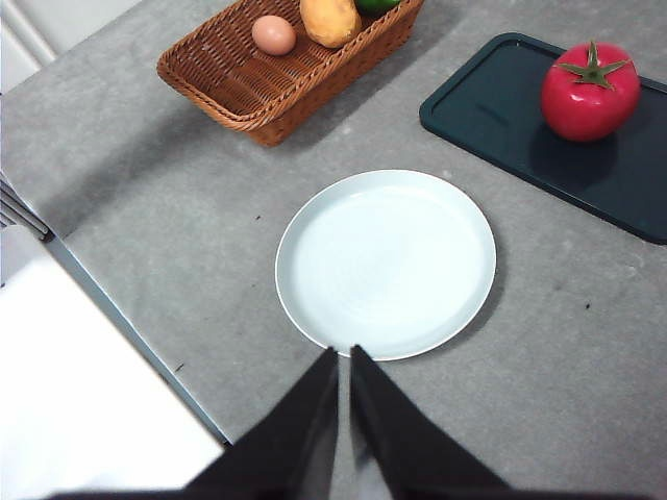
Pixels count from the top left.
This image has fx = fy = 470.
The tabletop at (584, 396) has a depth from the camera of 32.4 cm.
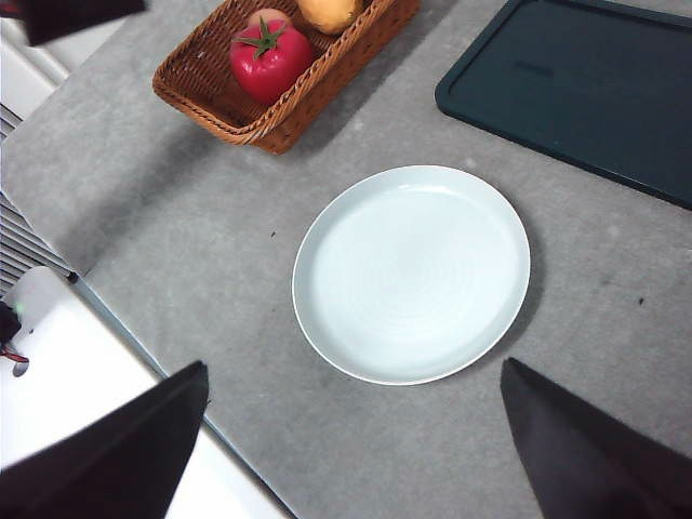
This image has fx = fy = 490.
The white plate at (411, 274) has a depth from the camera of 38.2 cm.
